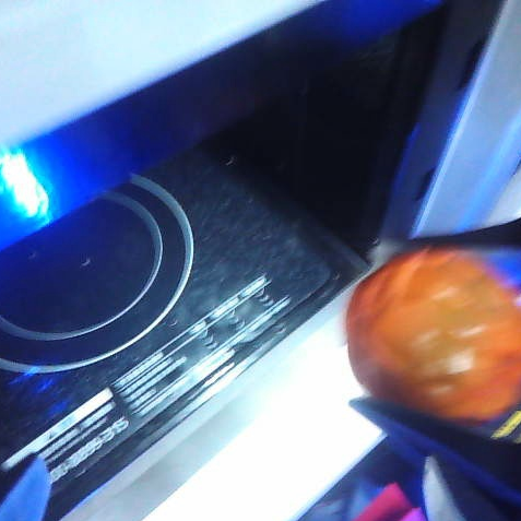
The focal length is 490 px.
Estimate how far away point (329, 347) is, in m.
0.336
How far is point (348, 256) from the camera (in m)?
0.345
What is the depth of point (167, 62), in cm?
11.2
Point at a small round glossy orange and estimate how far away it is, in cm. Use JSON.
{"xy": [442, 343], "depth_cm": 18.1}
